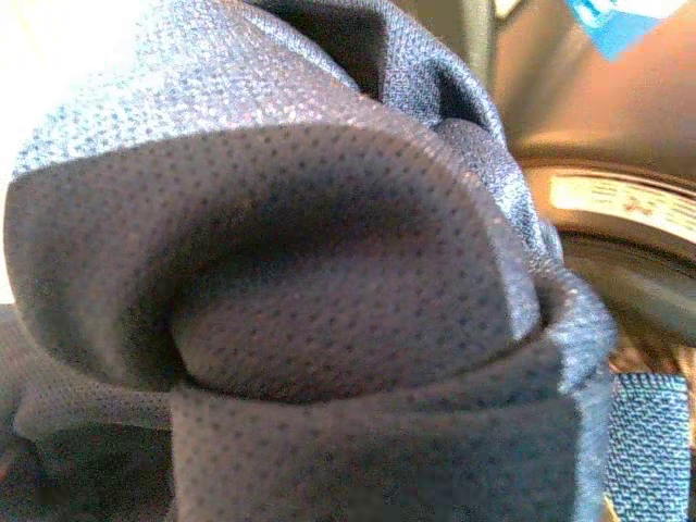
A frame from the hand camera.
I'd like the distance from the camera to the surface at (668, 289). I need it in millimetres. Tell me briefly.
The z-distance from the camera to the surface at (668, 289) is 244 mm.
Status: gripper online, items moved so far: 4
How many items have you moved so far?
4 items
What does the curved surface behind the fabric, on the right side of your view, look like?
Shiny, brownish metal or plastic with a pale label.
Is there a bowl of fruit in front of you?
No, there isn't.
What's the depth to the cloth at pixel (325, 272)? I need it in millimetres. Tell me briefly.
Seen from the camera, the cloth at pixel (325, 272) lies at a depth of 67 mm.
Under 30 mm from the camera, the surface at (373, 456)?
No
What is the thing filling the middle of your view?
It is a bunched-up piece of dark, blue-grey fabric with a dotted mesh texture.
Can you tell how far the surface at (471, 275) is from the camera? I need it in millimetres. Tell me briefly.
Looking through the camera, the surface at (471, 275) is about 66 mm away.
